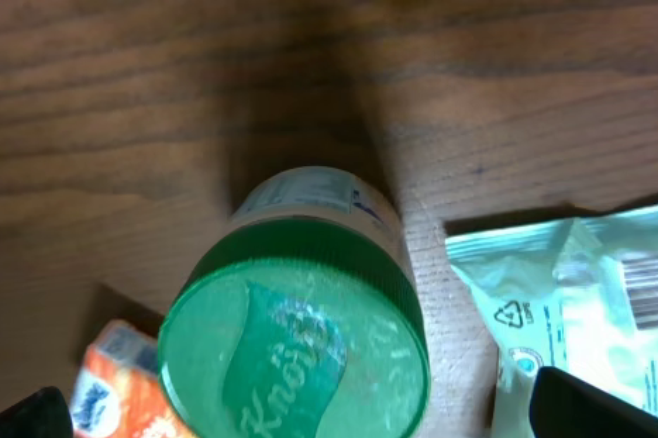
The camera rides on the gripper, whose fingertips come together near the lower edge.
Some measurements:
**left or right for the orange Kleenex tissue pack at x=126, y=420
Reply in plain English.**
Left, judging by the image.

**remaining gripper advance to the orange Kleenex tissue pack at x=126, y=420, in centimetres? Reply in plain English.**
Approximately 7.8 cm.

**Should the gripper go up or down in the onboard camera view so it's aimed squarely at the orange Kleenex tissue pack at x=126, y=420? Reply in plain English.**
Needs to go down.

